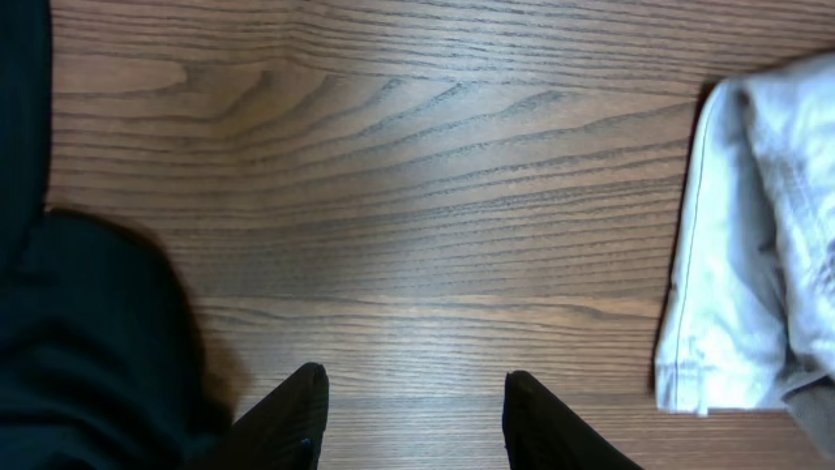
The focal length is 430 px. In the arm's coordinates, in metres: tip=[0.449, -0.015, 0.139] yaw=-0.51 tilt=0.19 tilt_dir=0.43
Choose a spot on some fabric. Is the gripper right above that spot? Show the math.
Fabric: at (746, 346)
Going straight down, the gripper lands at: (388, 218)
Gap right in the picture: about 0.237 m
Gap up in the picture: about -0.090 m
Picture right, in the arm's axes = (cos(yaw), sin(yaw)) = (cos(-0.51), sin(-0.51)) = (0.873, -0.488)
Picture up, in the arm's axes = (-sin(yaw), cos(yaw)) = (0.488, 0.873)
Move = gap right * picture right + gap up * picture up = 0.237 * (0.873, -0.488) + (-0.090) * (0.488, 0.873) = (0.163, -0.194) m
Goal = tip + move = (0.449, -0.015) + (0.163, -0.194) = (0.612, -0.209) m
Distance to move = sqrt(0.163^2 + (-0.194)^2) = 0.253 m
Lined up (within 0.02 m)? 0.253 >= 0.02, so no
